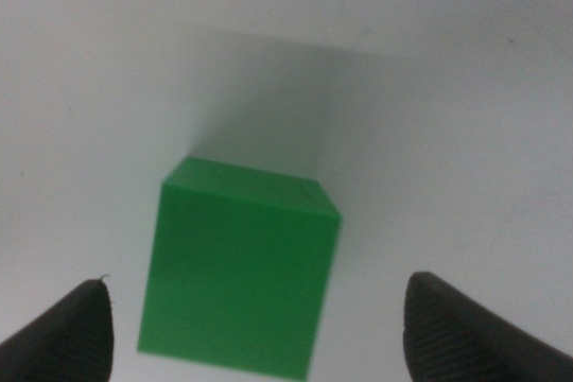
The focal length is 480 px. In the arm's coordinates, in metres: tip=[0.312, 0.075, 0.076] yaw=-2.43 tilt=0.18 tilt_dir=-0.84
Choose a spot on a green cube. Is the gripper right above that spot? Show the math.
Green cube: pixel (239, 278)
Spot straight below the gripper: (259, 288)
Offset right in the picture ≈ -0.005 m
Offset up in the picture ≈ 0.003 m
Picture right, in the arm's axes = (cos(yaw), sin(yaw)) = (cos(-2.43), sin(-2.43)) = (-0.757, -0.653)
Picture up, in the arm's axes = (-sin(yaw), cos(yaw)) = (0.653, -0.757)
Move = offset right × picture right + offset up × picture up = -0.005 × (-0.757, -0.653) + 0.003 × (0.653, -0.757) = (0.006, 0.001) m
Goal = tip + move = (0.312, 0.075) + (0.006, 0.001) = (0.318, 0.076) m
Distance to move = √(0.006² + 0.001²) = 0.006 m
Lined up (within 0.02 m)? 0.006 < 0.02, so yes
